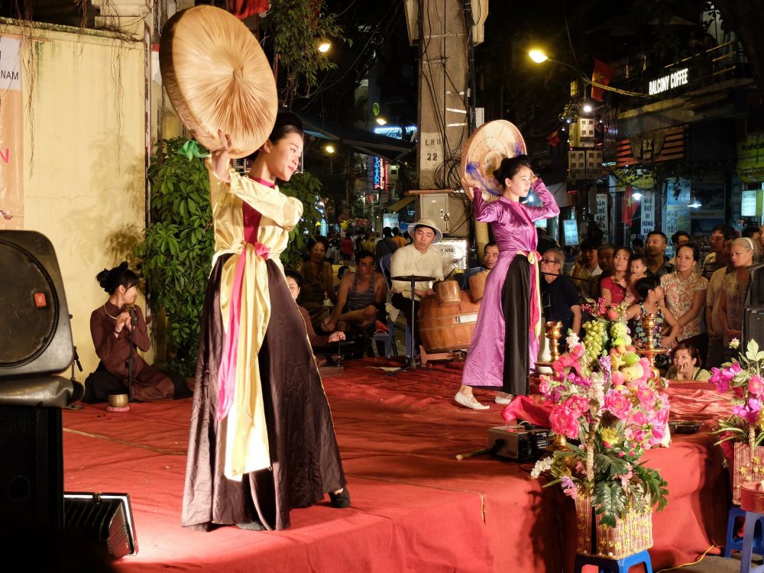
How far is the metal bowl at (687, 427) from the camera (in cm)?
465.2
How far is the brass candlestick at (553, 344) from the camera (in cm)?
529.7
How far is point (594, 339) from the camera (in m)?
3.707
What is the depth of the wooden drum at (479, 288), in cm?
709.0
